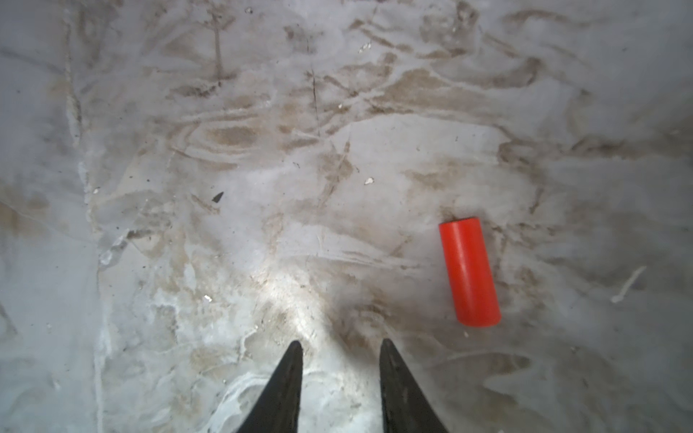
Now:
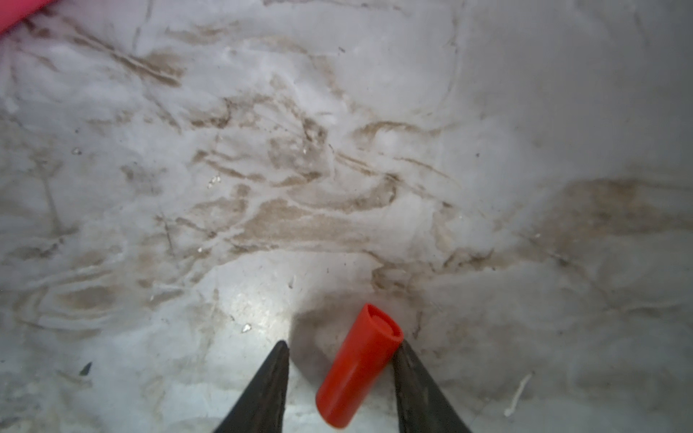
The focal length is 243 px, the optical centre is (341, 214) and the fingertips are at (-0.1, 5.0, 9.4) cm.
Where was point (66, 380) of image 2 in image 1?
[198, 204]
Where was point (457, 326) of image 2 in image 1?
[576, 207]
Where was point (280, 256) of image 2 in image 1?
[414, 120]
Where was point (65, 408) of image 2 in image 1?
[192, 228]
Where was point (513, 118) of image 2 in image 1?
[667, 18]
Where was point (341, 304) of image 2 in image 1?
[463, 171]
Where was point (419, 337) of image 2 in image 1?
[535, 212]
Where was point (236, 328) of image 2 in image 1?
[360, 179]
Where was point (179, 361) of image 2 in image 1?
[301, 202]
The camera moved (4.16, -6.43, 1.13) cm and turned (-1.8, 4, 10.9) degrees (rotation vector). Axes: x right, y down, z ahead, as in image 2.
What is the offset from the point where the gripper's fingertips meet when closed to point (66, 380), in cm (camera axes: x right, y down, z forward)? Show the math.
Match in image 1: (198, 204)
Lens distortion: small
Corrected for the turn = (198, 204) rotated by (1.8, -4, -10.9) degrees = (174, 226)
Parallax in y = 226 - 380 = -154 px
Pixels from centre = 226 - 214 = 12 px
Depth = (focal length * move down - pixels from centre * move ahead) / parallax = (243 * (-6.43) - 12 * 1.13) / (-154) = (-1562.49 - 13.56) / (-154) = -1576.05 / (-154) = 10.2 cm
Right of the camera: about -11.6 cm
Down from the camera: about 6.5 cm
Offset = (right, down, depth) - fingertips = (-11.6, 6.5, 10.2) - (-0.1, 5.0, 9.4) = (-11.5, 1.5, 0.8) cm
Between the fingers? no
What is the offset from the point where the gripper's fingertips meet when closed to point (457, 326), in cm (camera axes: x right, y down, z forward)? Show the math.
Match in image 1: (576, 207)
Lens distortion: small
Corrected for the turn = (576, 207) rotated by (1.8, -4, -10.9) degrees = (540, 160)
Parallax in y = 160 - 326 = -166 px
Pixels from centre = 160 - 214 = -54 px
Depth = (focal length * move down - pixels from centre * move ahead) / parallax = (243 * (-6.43) - (-54) * 1.13) / (-166) = (-1562.49 - (-61.02)) / (-166) = -1501.47 / (-166) = 9.0 cm
Right of the camera: about 4.3 cm
Down from the camera: about 3.9 cm
Offset = (right, down, depth) - fingertips = (4.3, 3.9, 9.0) - (-0.1, 5.0, 9.4) = (4.4, -1.1, -0.4) cm
Between the fingers? maybe
